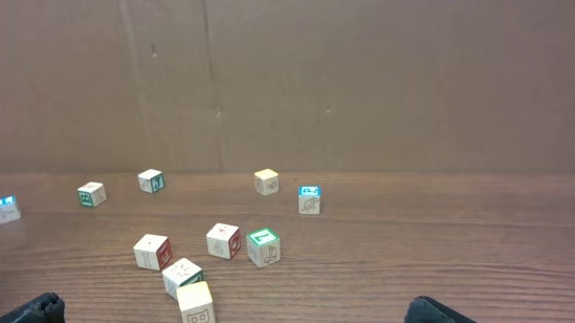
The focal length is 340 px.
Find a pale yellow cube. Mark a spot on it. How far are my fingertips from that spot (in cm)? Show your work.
Where the fingertips would meet: at (243, 312), depth ~ 9.5 cm
Pale yellow cube: at (195, 298), depth ~ 31.3 cm
Ahead = object depth - fingertip depth = 31.3 - 9.5 = 21.8 cm
Right of the fingertips ~ -4.5 cm
Down from the fingertips ~ 6.8 cm
Straight-line distance = sqrt(ahead**2 + right**2 + down**2) = sqrt(21.8**2 + (-4.5)**2 + 6.8**2) = 23.3 cm
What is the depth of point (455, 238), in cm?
41.1
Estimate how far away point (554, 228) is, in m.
0.415
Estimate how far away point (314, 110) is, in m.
0.572
